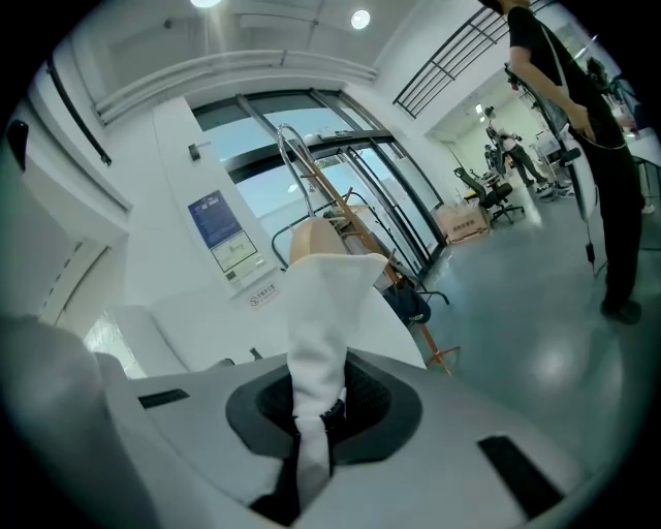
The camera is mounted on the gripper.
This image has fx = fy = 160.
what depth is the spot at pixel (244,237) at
109.4 centimeters
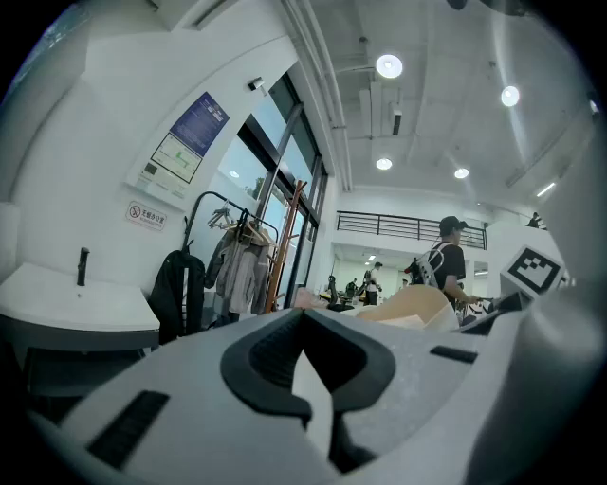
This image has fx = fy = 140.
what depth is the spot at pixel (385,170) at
467.8 centimeters
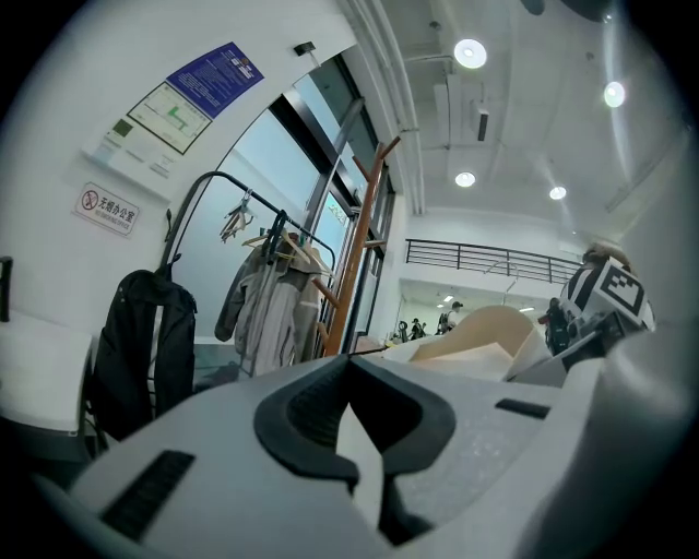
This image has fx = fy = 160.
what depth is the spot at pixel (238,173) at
87.5 centimeters
